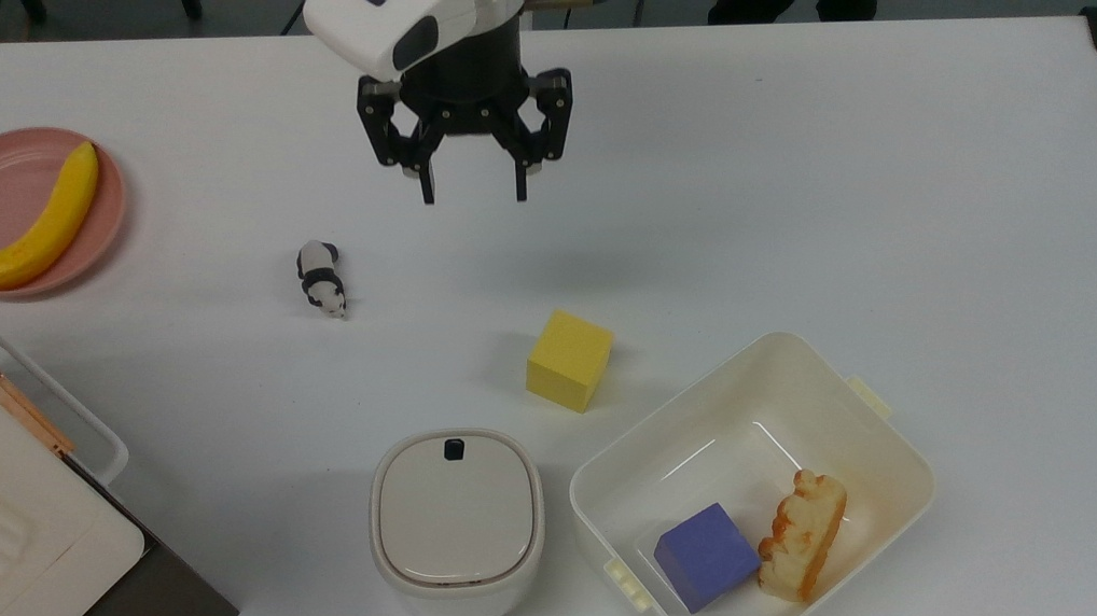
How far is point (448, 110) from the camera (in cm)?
61.3
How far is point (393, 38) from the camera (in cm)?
49.7
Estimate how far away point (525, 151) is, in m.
0.658
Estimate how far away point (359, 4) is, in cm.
50.4
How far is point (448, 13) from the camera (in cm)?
51.0
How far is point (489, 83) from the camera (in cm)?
57.8
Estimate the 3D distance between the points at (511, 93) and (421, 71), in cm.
6.7
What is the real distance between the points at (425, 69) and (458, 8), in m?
0.063
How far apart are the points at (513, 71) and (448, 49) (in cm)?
5.3
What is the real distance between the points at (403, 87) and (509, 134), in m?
0.075
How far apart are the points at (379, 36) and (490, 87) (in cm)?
9.9
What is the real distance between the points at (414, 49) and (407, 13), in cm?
2.0
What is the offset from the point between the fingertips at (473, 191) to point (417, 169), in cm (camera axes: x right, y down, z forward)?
-3.7, -0.9, -3.1
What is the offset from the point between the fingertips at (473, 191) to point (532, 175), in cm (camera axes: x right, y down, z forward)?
4.4, -0.7, -2.2
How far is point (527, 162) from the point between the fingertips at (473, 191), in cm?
6.0
